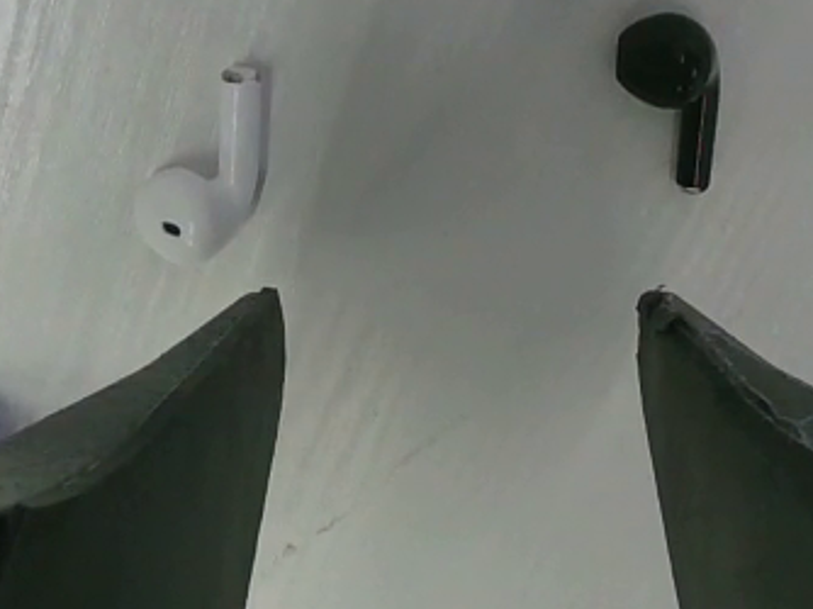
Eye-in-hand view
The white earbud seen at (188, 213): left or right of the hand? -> left
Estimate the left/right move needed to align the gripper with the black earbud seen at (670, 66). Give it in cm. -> right 3.4 cm
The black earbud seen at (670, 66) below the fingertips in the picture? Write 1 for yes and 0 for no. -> 0
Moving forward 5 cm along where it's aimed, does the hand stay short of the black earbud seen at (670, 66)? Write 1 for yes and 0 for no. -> 0
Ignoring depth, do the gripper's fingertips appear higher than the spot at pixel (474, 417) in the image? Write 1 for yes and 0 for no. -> 1
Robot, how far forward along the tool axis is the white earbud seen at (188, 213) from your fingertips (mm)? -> 16 mm
